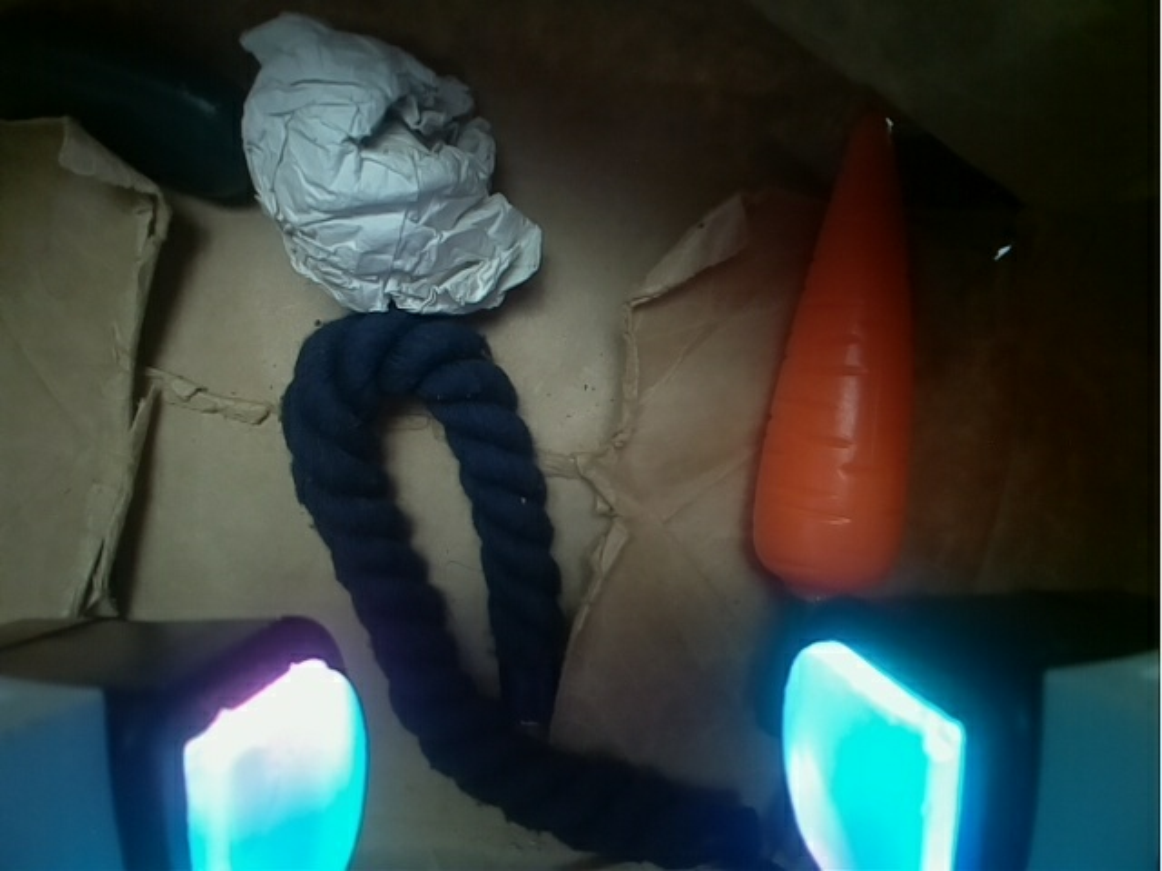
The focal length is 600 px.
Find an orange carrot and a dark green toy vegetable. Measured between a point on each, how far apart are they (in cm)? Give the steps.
Orange carrot: pixel (839, 392), depth ≈ 12.1 cm
Dark green toy vegetable: pixel (135, 109), depth ≈ 11.0 cm
Gap across the image ≈ 15.2 cm
Depth gap = 12.1 - 11.0 = 1.1 cm
Straight-line distance = √(gap across the image² + depth gap²) = √(15.2² + 1.1²) = 15.2 cm
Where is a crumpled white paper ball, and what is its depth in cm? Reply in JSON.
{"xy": [382, 173], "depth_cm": 9.2}
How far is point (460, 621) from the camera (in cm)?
14.0
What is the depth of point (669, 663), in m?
0.143
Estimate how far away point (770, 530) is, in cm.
13.1
